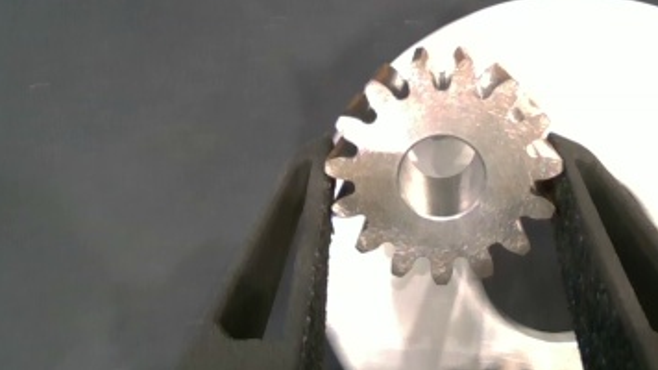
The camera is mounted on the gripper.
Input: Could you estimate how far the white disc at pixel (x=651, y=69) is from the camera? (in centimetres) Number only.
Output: 15
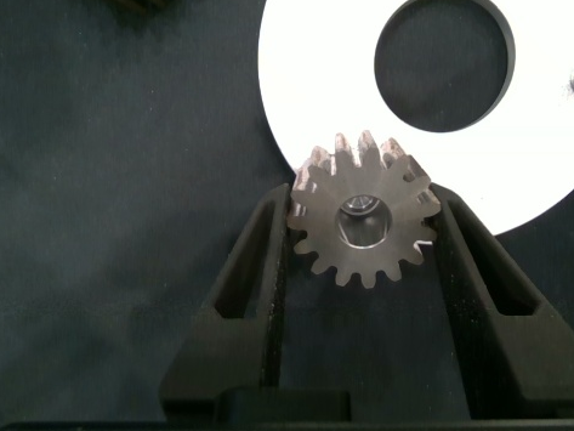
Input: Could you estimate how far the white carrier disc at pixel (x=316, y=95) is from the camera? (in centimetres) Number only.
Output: 14
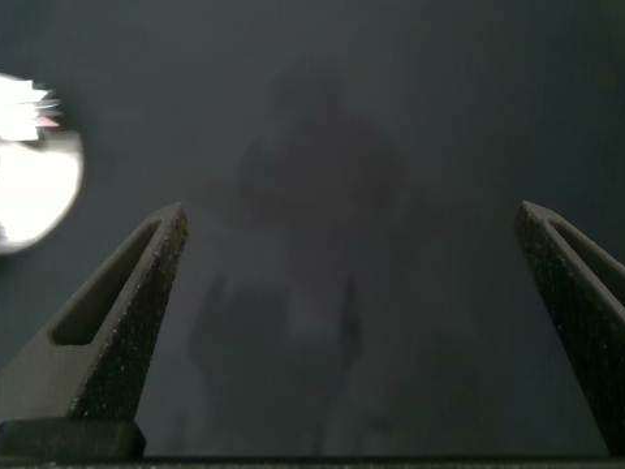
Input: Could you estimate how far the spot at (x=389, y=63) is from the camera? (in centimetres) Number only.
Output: 36
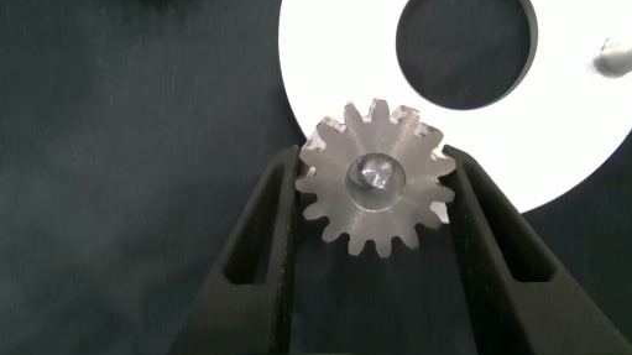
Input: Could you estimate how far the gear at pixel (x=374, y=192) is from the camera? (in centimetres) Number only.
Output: 11
